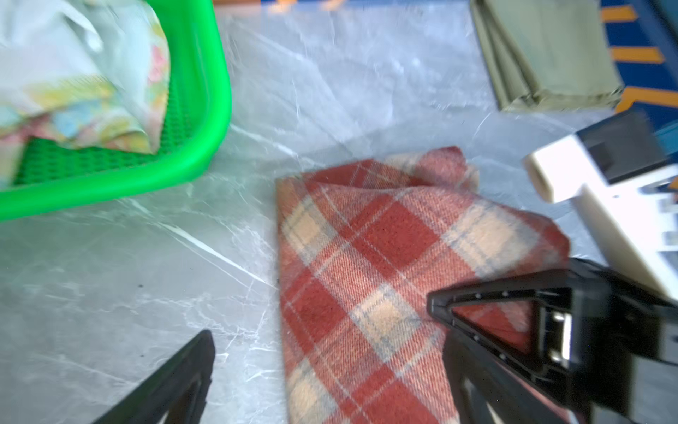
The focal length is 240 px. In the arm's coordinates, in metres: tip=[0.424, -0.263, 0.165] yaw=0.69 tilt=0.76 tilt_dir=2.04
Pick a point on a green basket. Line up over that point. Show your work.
Green basket: at (83, 180)
Where the gripper would land: (300, 309)
Gap right in the image ~ -0.136 m
Gap up in the image ~ 0.079 m
Image right, in the arm's axes = (cos(yaw), sin(yaw)) = (cos(0.69), sin(0.69)) = (0.771, 0.637)
Image up, in the arm's axes = (-sin(yaw), cos(yaw)) = (-0.637, 0.771)
Move = gap right * image right + gap up * image up = -0.136 * (0.771, 0.637) + 0.079 * (-0.637, 0.771) = (-0.155, -0.026) m
New position = tip + move = (0.424, -0.263) + (-0.155, -0.026) = (0.269, -0.289) m
Length of the move = sqrt((-0.155)**2 + (-0.026)**2) = 0.157 m
Lined up already (within 0.02 m)? 0.157 >= 0.02, so no
